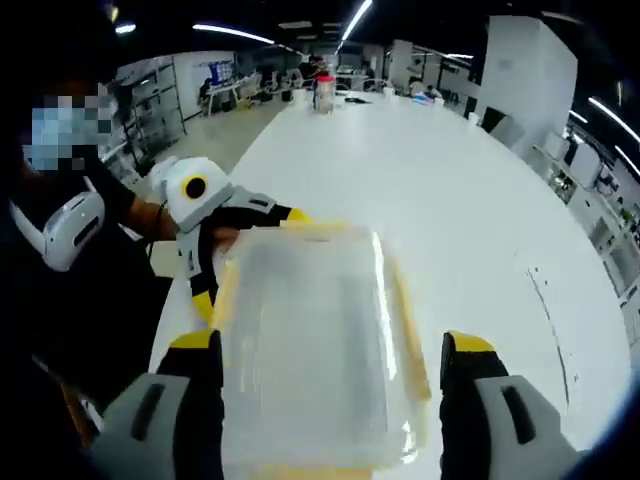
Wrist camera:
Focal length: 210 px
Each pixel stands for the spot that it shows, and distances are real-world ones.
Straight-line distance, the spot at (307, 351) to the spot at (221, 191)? 17.7 centimeters.
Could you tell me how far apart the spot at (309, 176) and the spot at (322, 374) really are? 30.2 centimeters.
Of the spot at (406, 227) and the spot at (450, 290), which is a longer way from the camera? The spot at (406, 227).
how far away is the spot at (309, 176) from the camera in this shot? 35.3 centimeters.
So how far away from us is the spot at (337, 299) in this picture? 21.8 centimeters.
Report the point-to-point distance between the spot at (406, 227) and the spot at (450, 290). 10.4 centimeters.
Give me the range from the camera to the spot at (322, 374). 17.1 centimeters.
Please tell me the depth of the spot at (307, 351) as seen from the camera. 18.5 centimeters.
